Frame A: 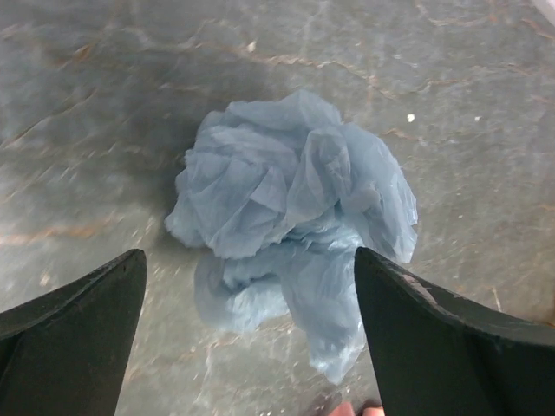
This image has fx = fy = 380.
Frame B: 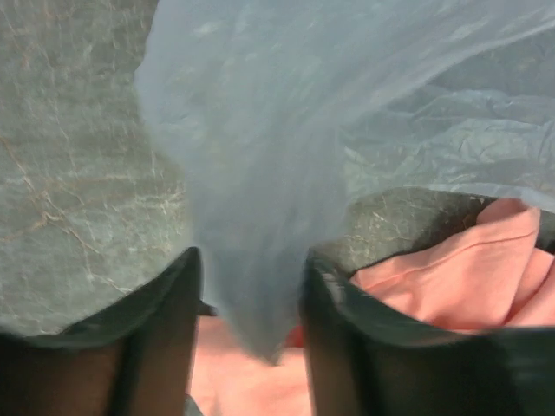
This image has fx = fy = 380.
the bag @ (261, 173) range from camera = 230mm
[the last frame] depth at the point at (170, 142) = 244mm
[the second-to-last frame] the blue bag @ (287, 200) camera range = 164mm
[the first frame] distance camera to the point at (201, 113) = 212mm
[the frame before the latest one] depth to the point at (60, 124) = 173mm
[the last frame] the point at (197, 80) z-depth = 233mm
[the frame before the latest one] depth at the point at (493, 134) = 390mm
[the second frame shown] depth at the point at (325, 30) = 223mm
